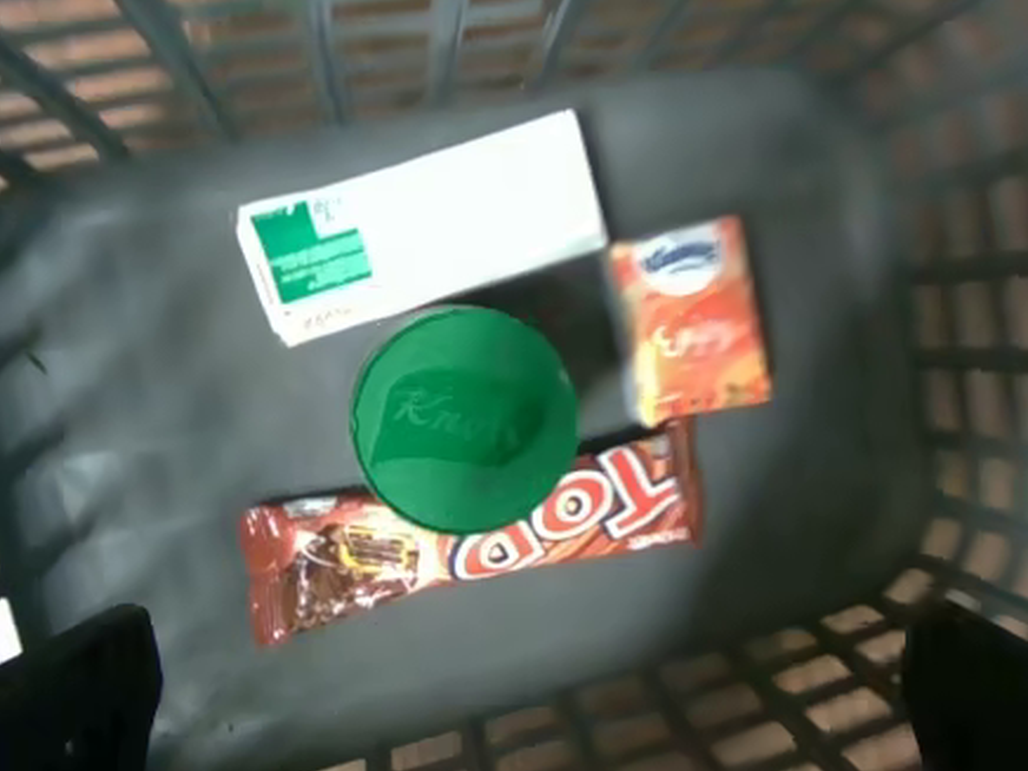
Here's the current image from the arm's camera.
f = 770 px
Is the breadth of the round green lid smaller than 0.081 m? True or false?
true
The orange packet less wide than 0.02 m? True or false?
false
Next: the orange packet or the round green lid, which is closer to the camera?
the round green lid
Please tell me the depth of the green label as seen from the camera.
approx. 0.27 m
